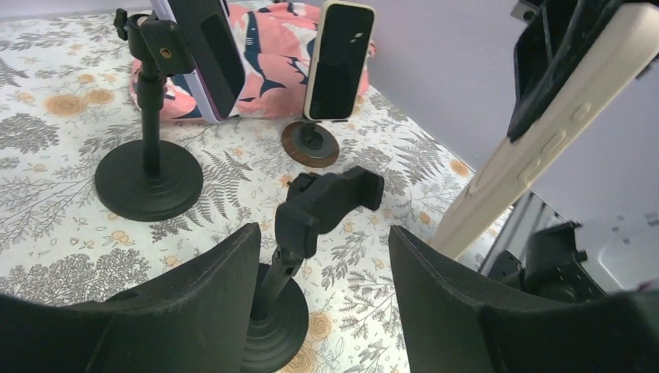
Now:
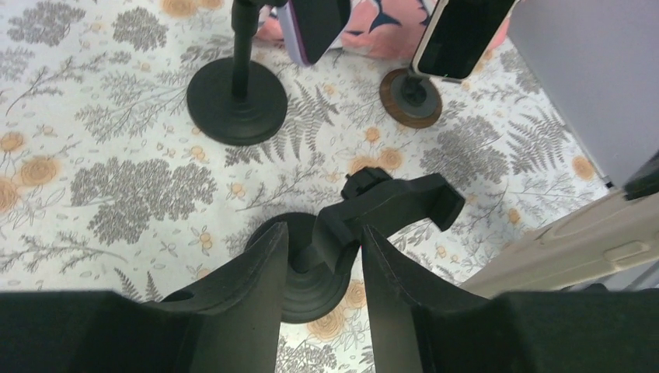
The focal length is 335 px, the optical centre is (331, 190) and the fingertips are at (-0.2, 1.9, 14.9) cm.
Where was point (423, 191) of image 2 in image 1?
[351, 178]
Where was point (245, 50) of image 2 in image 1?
[153, 125]
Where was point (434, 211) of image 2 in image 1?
[363, 199]
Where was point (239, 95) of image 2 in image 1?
[152, 171]
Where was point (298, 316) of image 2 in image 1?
[265, 366]
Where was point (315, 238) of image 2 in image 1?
[280, 233]
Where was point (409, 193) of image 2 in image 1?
[341, 180]
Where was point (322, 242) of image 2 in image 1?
[287, 232]
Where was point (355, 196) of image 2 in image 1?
[301, 192]
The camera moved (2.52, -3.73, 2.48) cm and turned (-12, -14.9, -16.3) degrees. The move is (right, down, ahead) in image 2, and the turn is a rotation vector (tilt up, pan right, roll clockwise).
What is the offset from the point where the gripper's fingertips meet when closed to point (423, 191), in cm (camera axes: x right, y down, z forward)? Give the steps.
Same point in image 1: (351, 178)
Lens distortion: small
Corrected for the turn = (351, 178) rotated by (12, 14.9, 16.3) degrees = (456, 124)
Shift in y = 124 − 191 = -67 px
Pixels from centre = 124 − 190 = -66 px
Depth = (focal length × move down − pixels from centre × move ahead) / shift = (335 × (-3.73) − (-66) × 2.48) / (-67) = (-1249.55 − (-163.68)) / (-67) = -1085.87 / (-67) = 16.2 cm
Right of the camera = (x − centre x) × depth / focal length = (423 − 331) × 16.2 / 335 = 4.4 cm
Down from the camera = (y − centre y) × depth / focal length = (191 − 190) × 16.2 / 335 = 0.0 cm
From the fingertips = (right, down, depth) − fingertips = (4.4, 0.0, 16.2) − (-0.2, 1.9, 14.9) = (4.6, -1.9, 1.3) cm
Between the fingers? no
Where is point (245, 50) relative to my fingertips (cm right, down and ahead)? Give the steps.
Same point in image 1: (153, 125)
Lens distortion: small
Corrected for the turn = (153, 125) rotated by (12, 14.9, 16.3) degrees = (277, 22)
Shift in x = 277 − 245 = 32 px
Pixels from centre = 277 − 331 = -54 px
Depth = (focal length × move right − pixels from centre × move ahead) / shift = (335 × 2.52 − (-54) × 2.48) / 32 = (844.2 − (-133.92)) / 32 = 978.12 / 32 = 30.6 cm
Right of the camera = (x − centre x) × depth / focal length = (245 − 331) × 30.6 / 335 = -7.9 cm
Down from the camera = (y − centre y) × depth / focal length = (50 − 190) × 30.6 / 335 = -12.8 cm
From the fingertips = (right, down, depth) − fingertips = (-7.9, -12.8, 30.6) − (-0.2, 1.9, 14.9) = (-7.7, -14.7, 15.7) cm
Between the fingers? no
